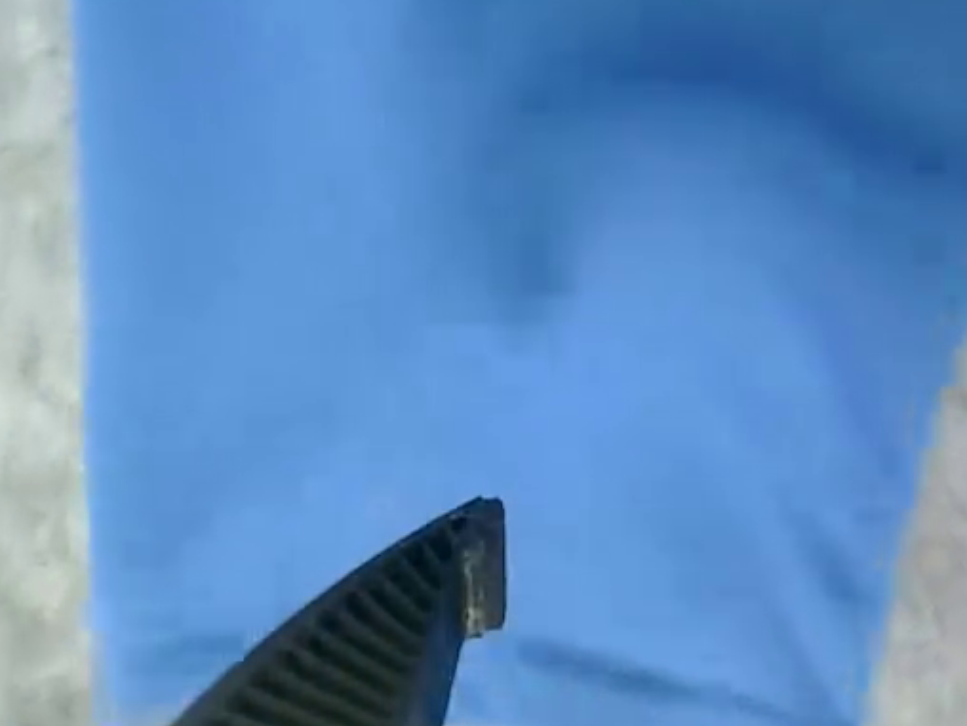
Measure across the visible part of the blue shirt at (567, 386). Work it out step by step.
Real size ≈ 17.2 cm
Edges: (86, 386), (939, 386)
Size in the image = 939 - 86 = 853 px
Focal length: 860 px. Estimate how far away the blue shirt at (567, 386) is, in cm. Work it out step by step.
Depth = focal length · real size / size in the image = 860 · 17.2 / 853 = 17.3 cm
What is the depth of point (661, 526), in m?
0.19
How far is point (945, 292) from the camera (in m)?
0.16
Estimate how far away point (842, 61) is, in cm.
14.7
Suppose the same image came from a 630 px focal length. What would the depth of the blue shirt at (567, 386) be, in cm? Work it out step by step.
Depth = focal length · real size / size in the image = 630 · 17.2 / 853 = 12.7 cm
